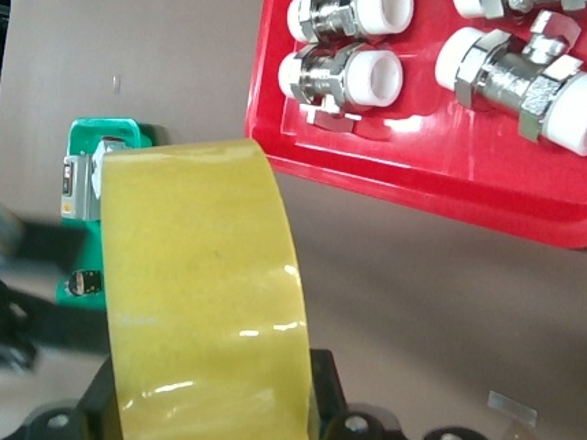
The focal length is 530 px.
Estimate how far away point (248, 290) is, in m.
0.16
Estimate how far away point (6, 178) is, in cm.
127.1
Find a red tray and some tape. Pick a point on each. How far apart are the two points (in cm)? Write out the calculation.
Red tray: pixel (438, 156), depth ≈ 38.1 cm
Tape: pixel (207, 313), depth ≈ 16.1 cm
Gap in the image plane ≈ 15.6 cm
Depth gap = 38.1 - 16.1 = 22.0 cm
Distance = √(gap in the image plane² + depth gap²) = √(15.6² + 22.0²) = 27.0 cm
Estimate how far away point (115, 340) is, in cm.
15.7
